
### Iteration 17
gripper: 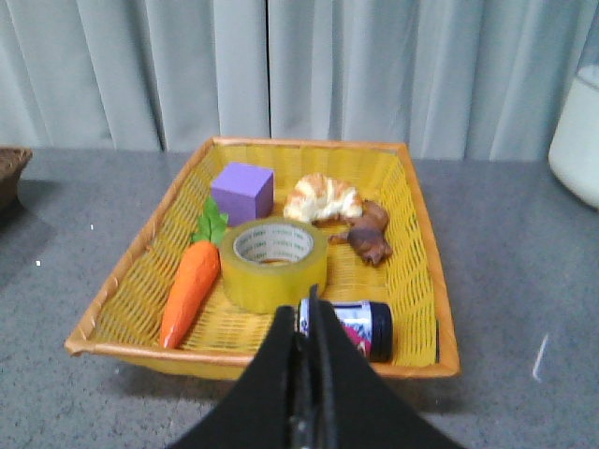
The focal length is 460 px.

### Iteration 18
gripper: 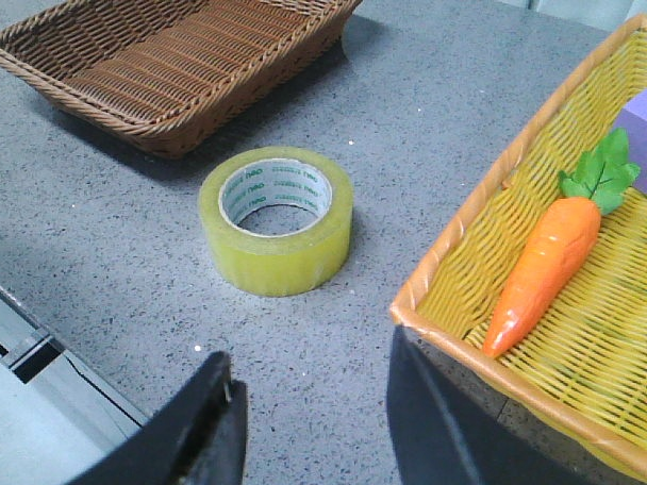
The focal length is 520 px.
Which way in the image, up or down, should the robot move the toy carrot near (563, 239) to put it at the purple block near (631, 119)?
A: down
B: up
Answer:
B: up
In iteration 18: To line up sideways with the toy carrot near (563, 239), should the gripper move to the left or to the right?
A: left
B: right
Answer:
B: right
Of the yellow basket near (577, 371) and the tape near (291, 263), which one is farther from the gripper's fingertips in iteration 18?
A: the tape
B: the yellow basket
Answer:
B: the yellow basket
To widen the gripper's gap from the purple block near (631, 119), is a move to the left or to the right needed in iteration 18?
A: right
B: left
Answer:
B: left
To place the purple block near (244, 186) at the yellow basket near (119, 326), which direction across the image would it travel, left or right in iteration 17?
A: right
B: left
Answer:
B: left
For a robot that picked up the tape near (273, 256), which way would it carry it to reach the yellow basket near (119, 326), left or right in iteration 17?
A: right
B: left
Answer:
B: left
